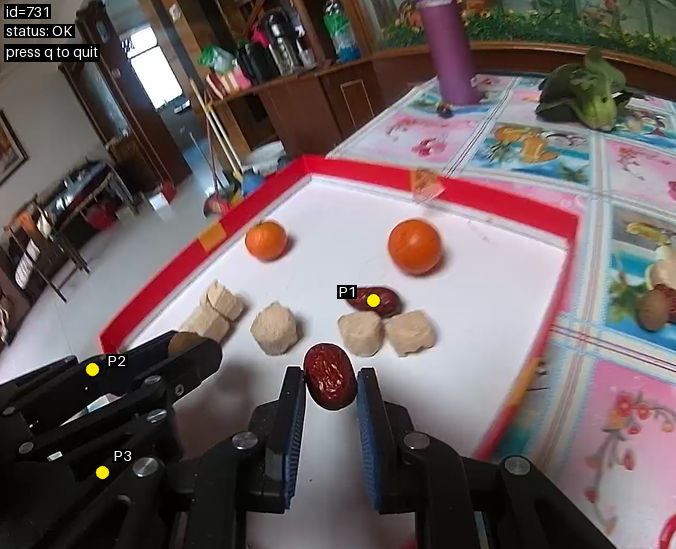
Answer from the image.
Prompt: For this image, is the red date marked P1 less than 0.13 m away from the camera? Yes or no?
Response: no

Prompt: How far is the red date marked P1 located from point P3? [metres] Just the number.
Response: 0.153

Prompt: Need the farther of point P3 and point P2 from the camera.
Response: point P2

